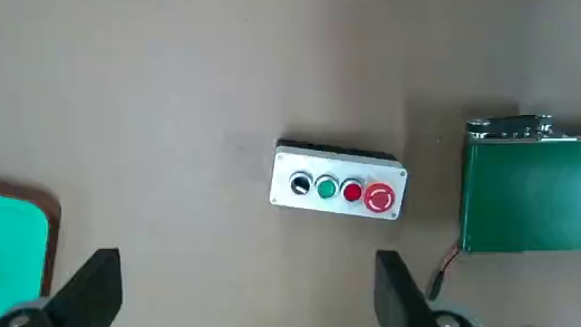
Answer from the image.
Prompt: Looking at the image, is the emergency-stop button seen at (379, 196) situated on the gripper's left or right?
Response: Right

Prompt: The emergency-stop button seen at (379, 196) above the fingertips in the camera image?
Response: Yes

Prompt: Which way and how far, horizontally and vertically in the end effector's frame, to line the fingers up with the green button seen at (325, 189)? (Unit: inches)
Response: 2.6 in right; 3.5 in down

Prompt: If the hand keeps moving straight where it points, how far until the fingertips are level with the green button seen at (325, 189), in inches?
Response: 15.1 in

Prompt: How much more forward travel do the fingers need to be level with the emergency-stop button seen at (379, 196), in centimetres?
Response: 37.7 cm

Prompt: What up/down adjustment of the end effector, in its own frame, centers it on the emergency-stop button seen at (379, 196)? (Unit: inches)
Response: 3.8 in down

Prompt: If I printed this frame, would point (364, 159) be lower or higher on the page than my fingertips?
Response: Higher

